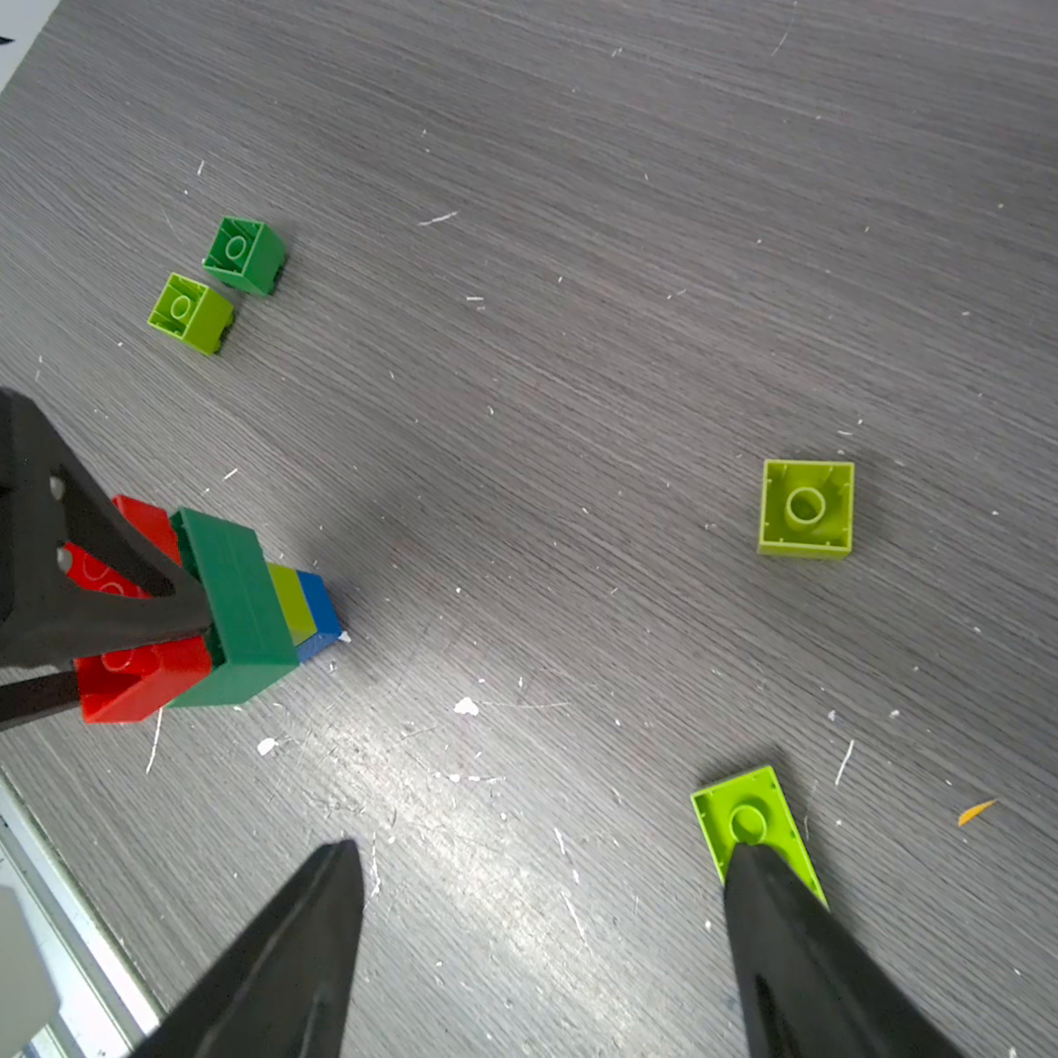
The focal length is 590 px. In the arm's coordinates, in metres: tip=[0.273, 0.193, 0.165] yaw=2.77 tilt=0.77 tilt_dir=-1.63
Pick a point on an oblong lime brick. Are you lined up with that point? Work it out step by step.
Oblong lime brick: at (745, 814)
Going straight down, the gripper lands at: (672, 773)
Error right in the picture ~ 0.027 m
Error up in the picture ~ -0.011 m
Picture right, in the arm's axes = (cos(yaw), sin(yaw)) = (cos(2.77), sin(2.77)) = (-0.932, 0.363)
Picture up, in the arm's axes = (-sin(yaw), cos(yaw)) = (-0.363, -0.932)
Move = error right * picture right + error up * picture up = 0.027 * (-0.932, 0.363) + (-0.011) * (-0.363, -0.932) = (-0.021, 0.020) m
Goal = tip + move = (0.273, 0.193) + (-0.021, 0.020) = (0.252, 0.213) m
Length of the move = sqrt((-0.021)**2 + 0.020**2) = 0.029 m
Lined up (within 0.02 m)? 0.029 >= 0.02, so no
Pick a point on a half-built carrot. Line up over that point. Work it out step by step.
Half-built carrot: at (245, 613)
Going straight down, the gripper lands at: (672, 773)
Error right in the picture ~ -0.153 m
Error up in the picture ~ 0.055 m
Picture right, in the arm's axes = (cos(yaw), sin(yaw)) = (cos(2.77), sin(2.77)) = (-0.932, 0.363)
Picture up, in the arm's axes = (-sin(yaw), cos(yaw)) = (-0.363, -0.932)
Move = error right * picture right + error up * picture up = -0.153 * (-0.932, 0.363) + 0.055 * (-0.363, -0.932) = (0.123, -0.107) m
Goal = tip + move = (0.273, 0.193) + (0.123, -0.107) = (0.396, 0.086) m
Length of the move = sqrt(0.123**2 + (-0.107)**2) = 0.163 m
Lined up to begin with (within 0.02 m)? 0.163 >= 0.02, so no
